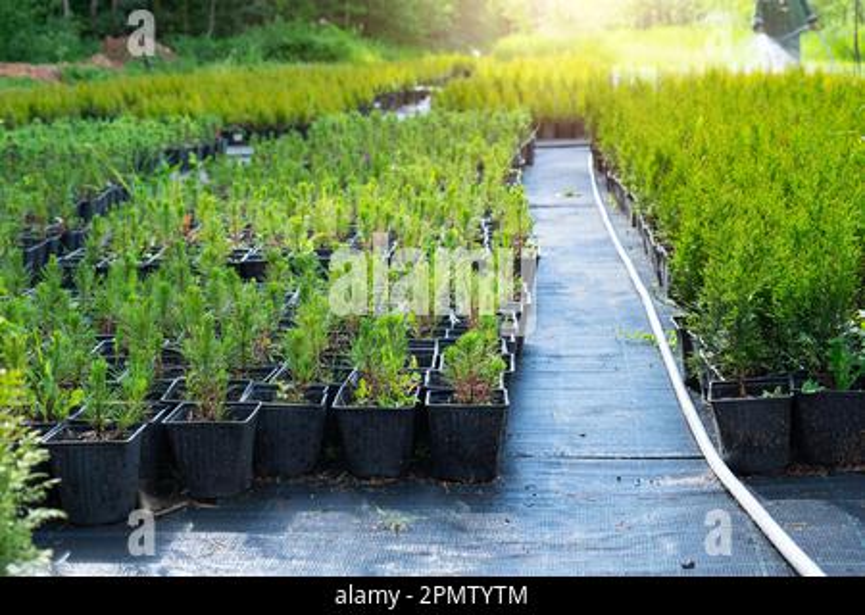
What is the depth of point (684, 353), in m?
5.89
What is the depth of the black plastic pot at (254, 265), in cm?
775.0
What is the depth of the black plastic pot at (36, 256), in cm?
843.8
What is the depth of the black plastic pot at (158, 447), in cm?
474.6
